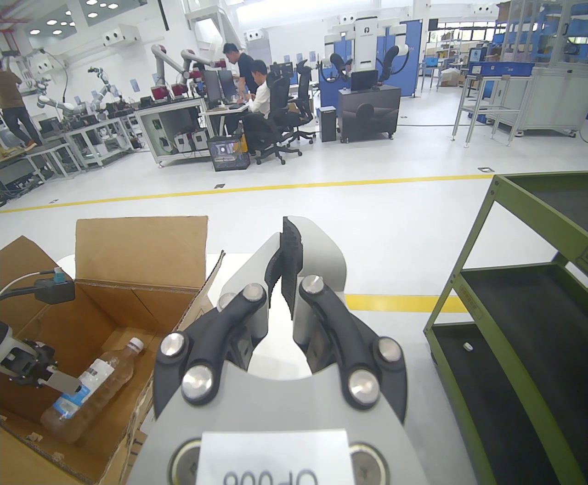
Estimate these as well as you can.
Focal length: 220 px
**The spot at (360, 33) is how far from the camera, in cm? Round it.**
I'd estimate 350 cm.

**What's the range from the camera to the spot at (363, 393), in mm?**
I'd say 54 mm.

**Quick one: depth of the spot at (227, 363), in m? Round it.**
Approximately 0.06 m.

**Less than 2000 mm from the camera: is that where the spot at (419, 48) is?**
nope

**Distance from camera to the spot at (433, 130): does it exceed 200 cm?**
yep

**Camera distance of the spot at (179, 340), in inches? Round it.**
3 in or so.

